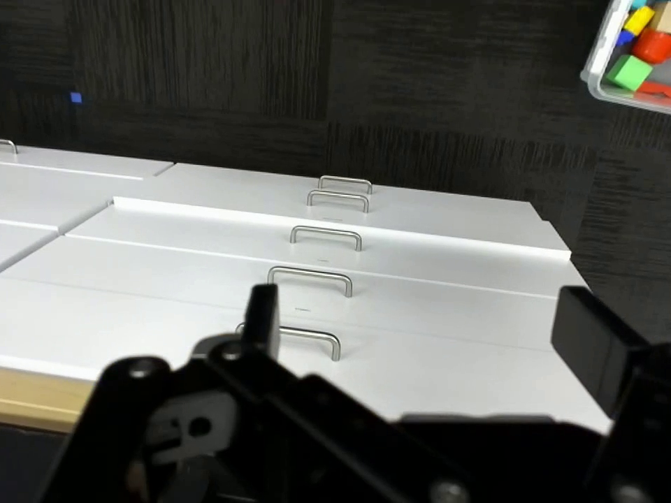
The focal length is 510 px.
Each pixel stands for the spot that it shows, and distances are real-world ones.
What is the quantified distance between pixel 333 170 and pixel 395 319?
69.7cm

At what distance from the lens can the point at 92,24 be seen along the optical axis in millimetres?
1174

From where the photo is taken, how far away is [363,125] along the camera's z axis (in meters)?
1.194

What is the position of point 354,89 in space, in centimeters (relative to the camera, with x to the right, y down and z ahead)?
(4.1, -36.6, 116.3)

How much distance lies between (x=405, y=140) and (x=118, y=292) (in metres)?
0.783

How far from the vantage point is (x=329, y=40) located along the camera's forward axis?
1125mm

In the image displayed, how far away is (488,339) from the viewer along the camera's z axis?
23.26 inches

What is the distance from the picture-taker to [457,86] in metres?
1.135

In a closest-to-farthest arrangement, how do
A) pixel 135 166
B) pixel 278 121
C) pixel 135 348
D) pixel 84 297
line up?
pixel 135 348 → pixel 84 297 → pixel 135 166 → pixel 278 121

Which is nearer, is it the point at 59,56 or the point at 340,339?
the point at 340,339

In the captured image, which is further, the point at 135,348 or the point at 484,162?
the point at 484,162

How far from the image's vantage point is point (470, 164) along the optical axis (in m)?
1.200

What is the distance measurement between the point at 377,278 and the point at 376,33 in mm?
645

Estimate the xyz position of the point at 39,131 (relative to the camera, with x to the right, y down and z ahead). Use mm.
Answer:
(-761, -308, 1301)

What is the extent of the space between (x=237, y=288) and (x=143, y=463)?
0.577 m

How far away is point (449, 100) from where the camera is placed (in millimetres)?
1148

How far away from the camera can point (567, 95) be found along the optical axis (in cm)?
111.6

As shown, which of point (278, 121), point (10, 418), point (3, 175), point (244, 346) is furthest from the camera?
point (278, 121)

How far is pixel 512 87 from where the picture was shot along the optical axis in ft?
3.680

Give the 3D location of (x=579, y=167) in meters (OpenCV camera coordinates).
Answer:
(0.551, -0.190, 1.173)

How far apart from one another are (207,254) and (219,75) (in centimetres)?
61.7

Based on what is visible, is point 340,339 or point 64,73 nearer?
point 340,339

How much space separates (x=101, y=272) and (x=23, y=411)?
0.252m
